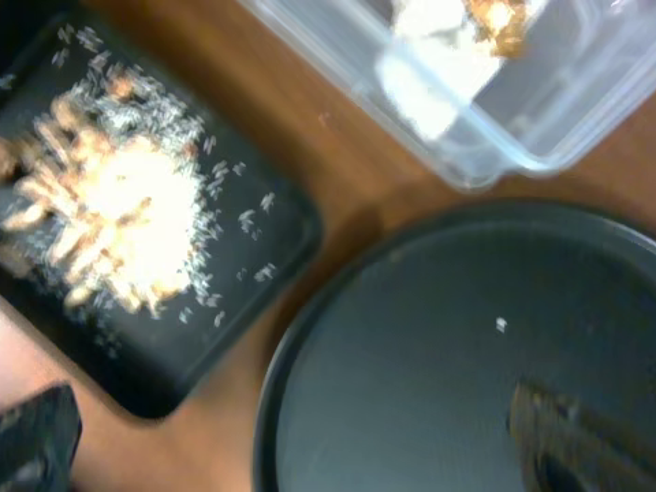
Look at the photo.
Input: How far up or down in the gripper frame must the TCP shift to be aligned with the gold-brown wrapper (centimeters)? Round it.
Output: About 7 cm up.
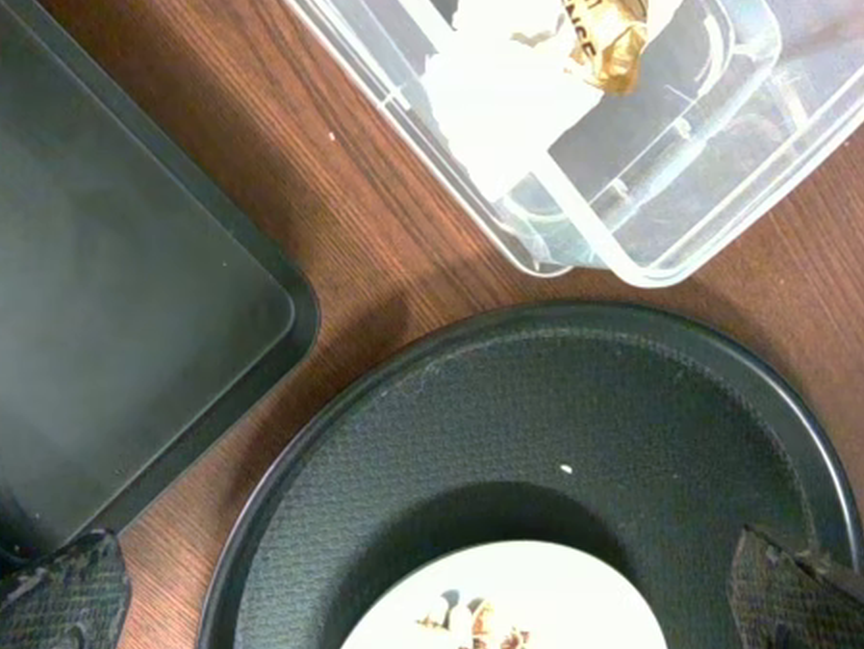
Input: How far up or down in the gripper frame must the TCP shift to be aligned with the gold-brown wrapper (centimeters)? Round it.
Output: About 7 cm up.
